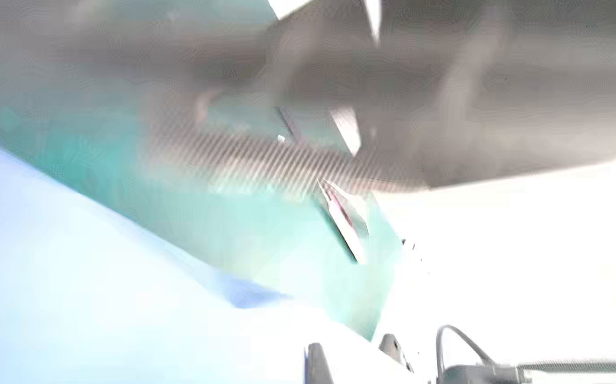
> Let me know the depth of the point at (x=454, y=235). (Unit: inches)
roughly 21.8 inches
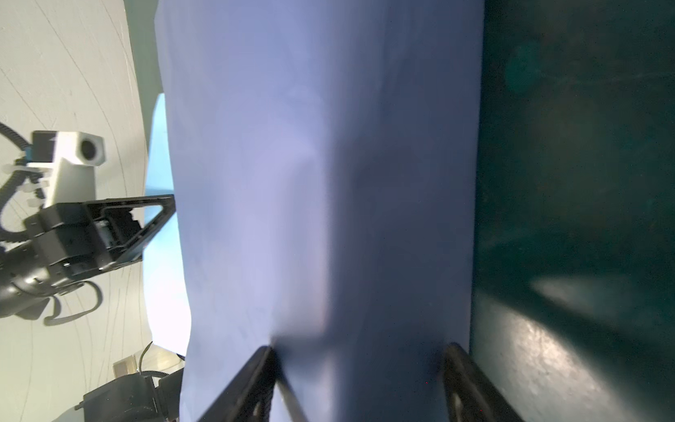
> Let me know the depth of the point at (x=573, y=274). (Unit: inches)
roughly 3.5 inches
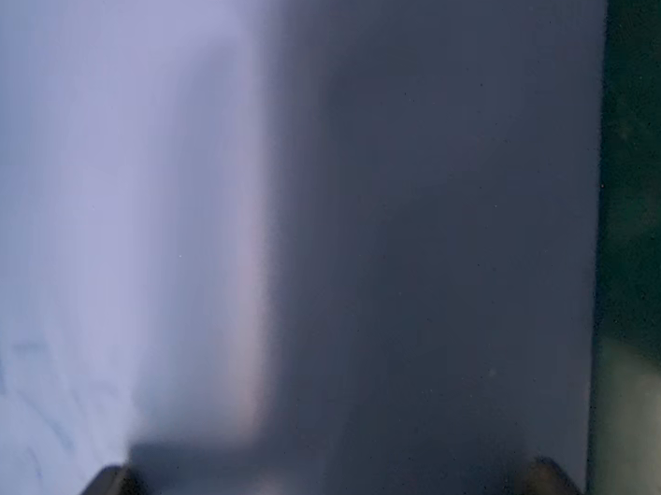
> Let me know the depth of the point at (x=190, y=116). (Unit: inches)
roughly 2.6 inches
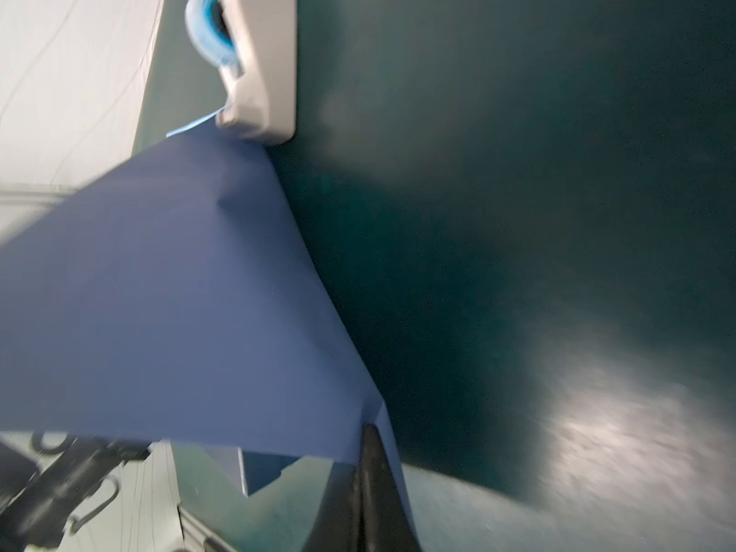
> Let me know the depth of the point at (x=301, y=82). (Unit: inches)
roughly 9.1 inches
